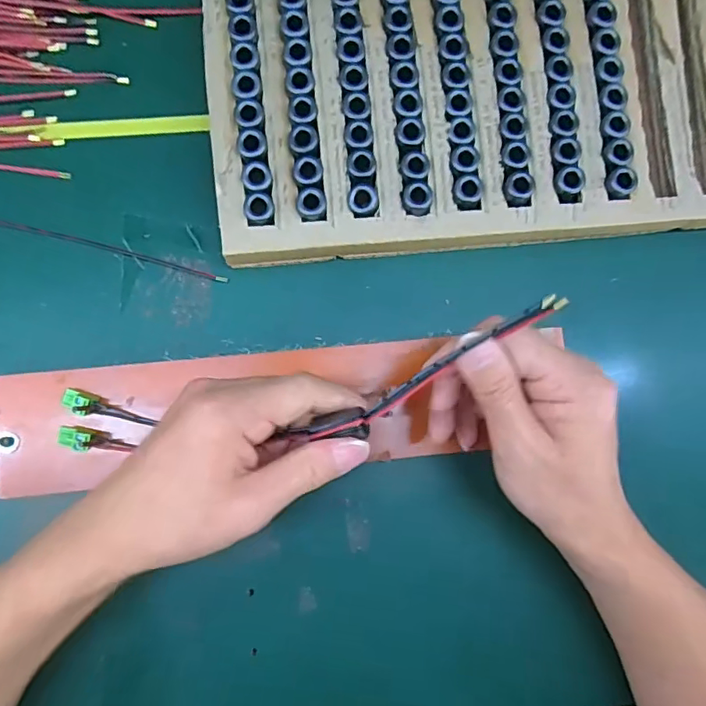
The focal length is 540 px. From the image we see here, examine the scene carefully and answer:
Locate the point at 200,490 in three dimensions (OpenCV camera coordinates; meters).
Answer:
(-0.070, 0.063, 0.243)

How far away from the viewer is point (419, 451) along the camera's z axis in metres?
0.322

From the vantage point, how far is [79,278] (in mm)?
334

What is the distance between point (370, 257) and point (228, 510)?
18.0 centimetres

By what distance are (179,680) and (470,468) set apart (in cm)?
21.6

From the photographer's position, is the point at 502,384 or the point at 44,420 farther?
the point at 44,420

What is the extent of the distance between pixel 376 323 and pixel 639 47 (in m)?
0.245

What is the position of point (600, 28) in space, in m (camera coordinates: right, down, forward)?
(0.152, -0.199, 0.343)

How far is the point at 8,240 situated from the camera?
0.334m

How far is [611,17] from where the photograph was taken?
344 mm

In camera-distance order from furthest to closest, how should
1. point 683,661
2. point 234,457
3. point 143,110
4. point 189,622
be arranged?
point 143,110 → point 189,622 → point 683,661 → point 234,457

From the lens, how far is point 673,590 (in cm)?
27.2

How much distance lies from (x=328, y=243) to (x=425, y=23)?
14.8 cm

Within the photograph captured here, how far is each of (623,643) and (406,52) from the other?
369 millimetres

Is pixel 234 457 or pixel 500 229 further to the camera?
pixel 500 229

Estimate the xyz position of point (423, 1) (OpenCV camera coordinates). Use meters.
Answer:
(0.043, -0.214, 0.341)

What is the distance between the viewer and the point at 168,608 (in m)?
0.312

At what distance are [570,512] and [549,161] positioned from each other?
0.207 metres

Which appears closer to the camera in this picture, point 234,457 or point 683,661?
point 234,457

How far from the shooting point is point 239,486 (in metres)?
0.250

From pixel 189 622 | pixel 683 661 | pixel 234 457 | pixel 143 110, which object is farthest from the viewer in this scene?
pixel 143 110

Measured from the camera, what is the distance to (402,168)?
0.324 m

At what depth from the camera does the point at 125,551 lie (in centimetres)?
23.8
